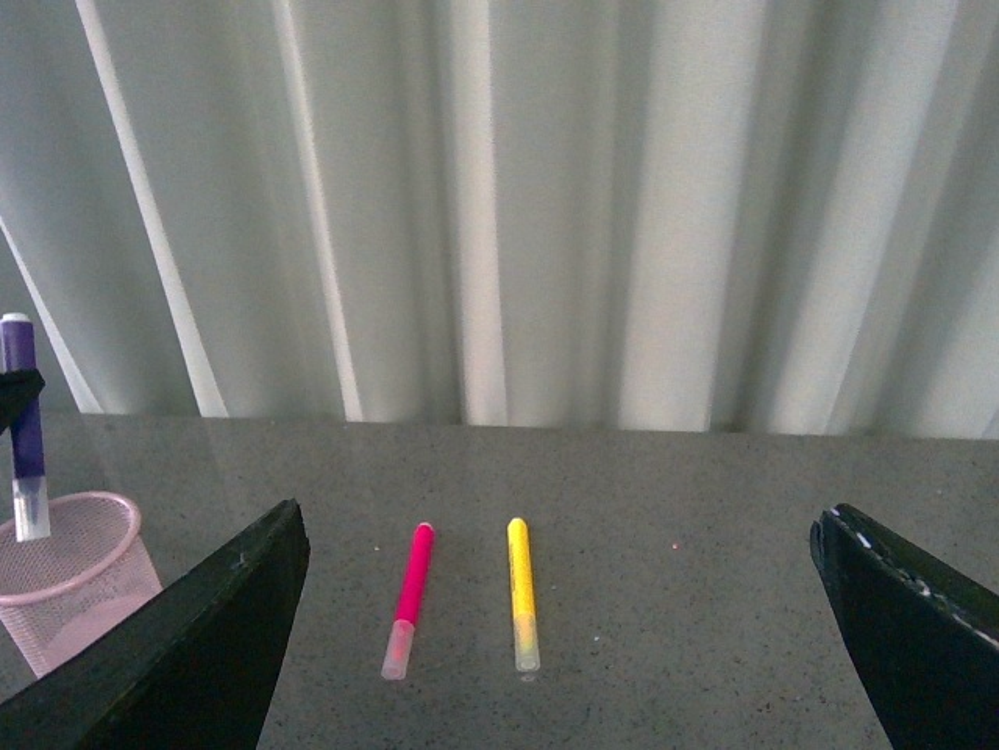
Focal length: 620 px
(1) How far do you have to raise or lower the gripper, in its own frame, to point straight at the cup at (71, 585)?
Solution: Go 0.187 metres down.
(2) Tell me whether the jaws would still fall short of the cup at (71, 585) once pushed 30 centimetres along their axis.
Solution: No.
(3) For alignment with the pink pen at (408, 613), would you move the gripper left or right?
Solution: Left for the pink pen at (408, 613).
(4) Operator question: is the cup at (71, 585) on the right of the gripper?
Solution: No.
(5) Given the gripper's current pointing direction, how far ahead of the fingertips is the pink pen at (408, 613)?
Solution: The pink pen at (408, 613): 0.216 metres.
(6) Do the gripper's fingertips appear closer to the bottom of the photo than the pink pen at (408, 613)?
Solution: No.
